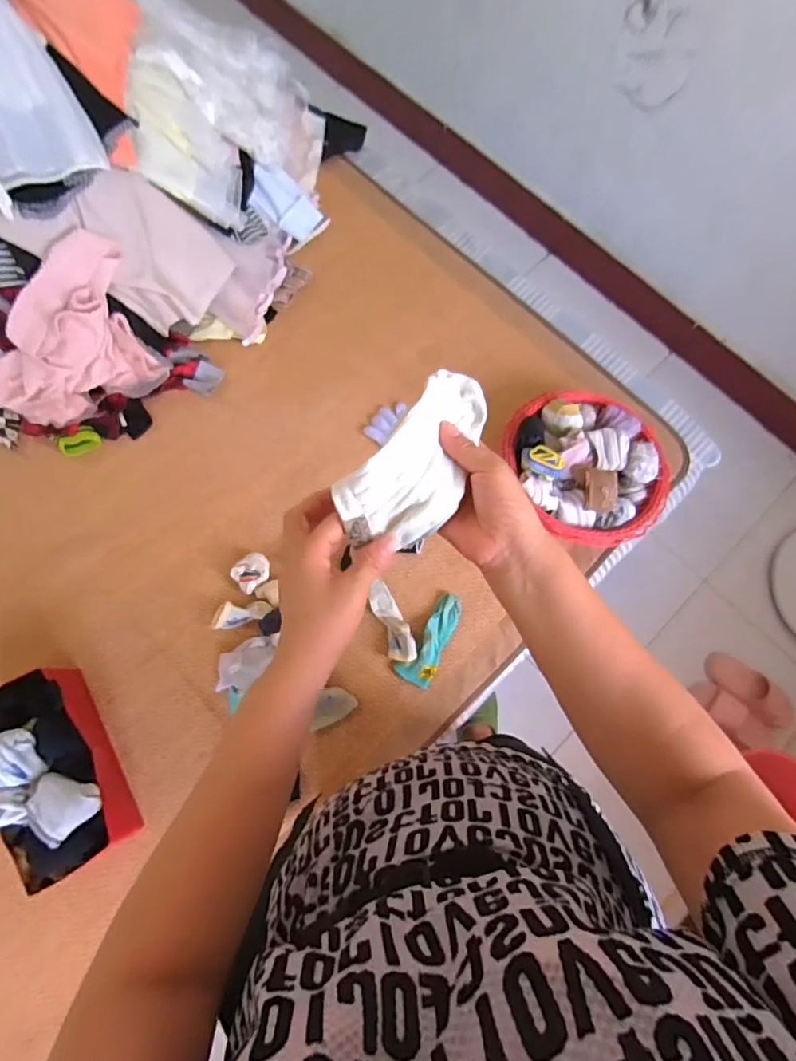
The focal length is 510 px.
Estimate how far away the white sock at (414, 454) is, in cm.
39.8
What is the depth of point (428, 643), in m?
0.85
